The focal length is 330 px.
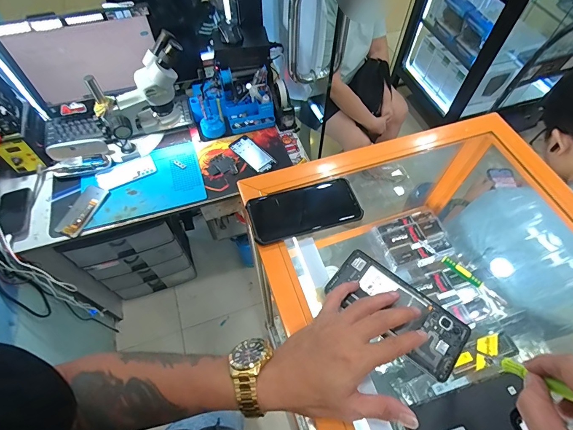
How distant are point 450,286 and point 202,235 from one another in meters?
1.268

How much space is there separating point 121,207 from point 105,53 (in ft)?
1.317

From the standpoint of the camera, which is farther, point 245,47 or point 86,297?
point 86,297

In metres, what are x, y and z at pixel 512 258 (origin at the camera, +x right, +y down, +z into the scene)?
(0.475, 0.091, 0.681)

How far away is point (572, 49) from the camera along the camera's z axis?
171.0cm

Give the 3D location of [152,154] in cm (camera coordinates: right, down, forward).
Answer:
(-41.3, -18.6, 100.2)

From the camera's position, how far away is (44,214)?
88.4cm

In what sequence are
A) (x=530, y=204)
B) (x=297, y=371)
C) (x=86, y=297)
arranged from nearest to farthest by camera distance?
(x=297, y=371) → (x=530, y=204) → (x=86, y=297)

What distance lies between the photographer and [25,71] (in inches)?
32.08

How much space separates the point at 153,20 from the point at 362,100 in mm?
1034

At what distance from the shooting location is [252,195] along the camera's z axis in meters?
0.450

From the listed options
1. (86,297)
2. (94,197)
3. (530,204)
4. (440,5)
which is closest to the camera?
(530,204)

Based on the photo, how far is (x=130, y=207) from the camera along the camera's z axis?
0.902 meters

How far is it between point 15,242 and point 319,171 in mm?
823

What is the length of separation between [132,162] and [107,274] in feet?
1.688

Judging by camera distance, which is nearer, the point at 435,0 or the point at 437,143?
the point at 437,143

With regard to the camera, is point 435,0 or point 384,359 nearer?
point 384,359

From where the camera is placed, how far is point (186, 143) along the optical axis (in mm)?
1033

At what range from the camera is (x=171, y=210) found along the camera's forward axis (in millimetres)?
914

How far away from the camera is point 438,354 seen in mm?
353

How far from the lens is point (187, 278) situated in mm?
1494

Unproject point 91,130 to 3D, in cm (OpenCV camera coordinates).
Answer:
(-58.3, -25.2, 97.3)

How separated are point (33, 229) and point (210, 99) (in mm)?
600
